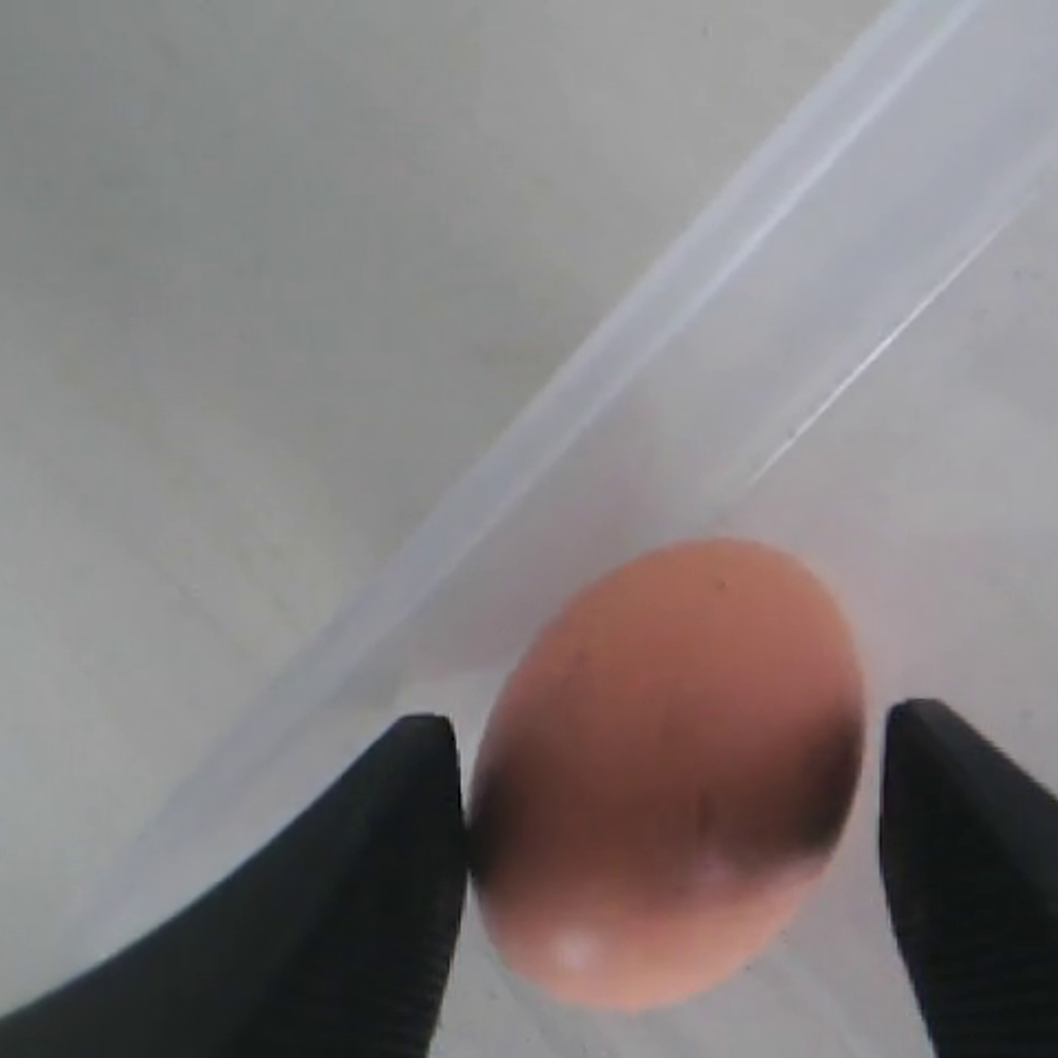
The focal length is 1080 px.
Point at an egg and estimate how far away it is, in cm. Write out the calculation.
Location: (671, 772)
Endpoints: (513, 671), (818, 874)
Span in the image = √((818 - 513)² + (874 - 671)²) = 366 px
Actual span ≈ 4.1 cm
Depth = focal length × actual span / span in the image = 1080 × 4.1 / 366 = 12.1 cm
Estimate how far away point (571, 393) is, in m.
0.17
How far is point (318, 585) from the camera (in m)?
0.19
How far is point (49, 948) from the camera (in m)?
0.20
